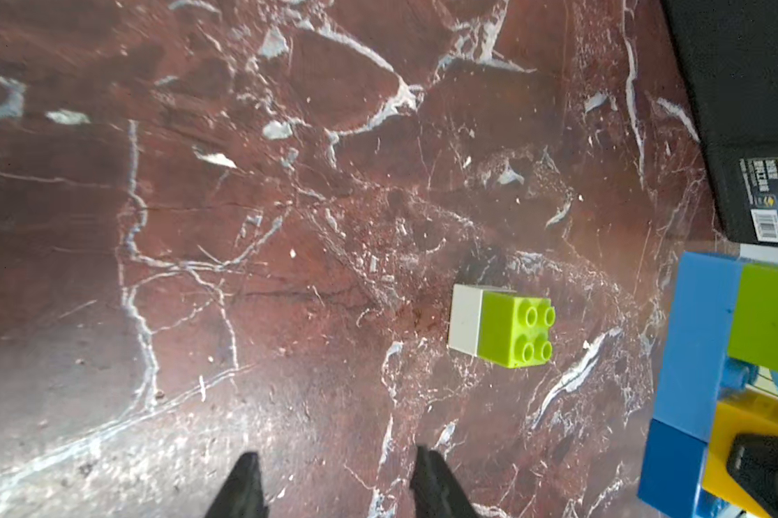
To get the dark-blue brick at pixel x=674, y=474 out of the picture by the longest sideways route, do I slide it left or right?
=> left
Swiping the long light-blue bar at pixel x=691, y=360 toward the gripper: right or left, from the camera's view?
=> left
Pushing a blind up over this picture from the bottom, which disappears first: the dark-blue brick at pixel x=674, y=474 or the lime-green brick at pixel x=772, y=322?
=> the dark-blue brick
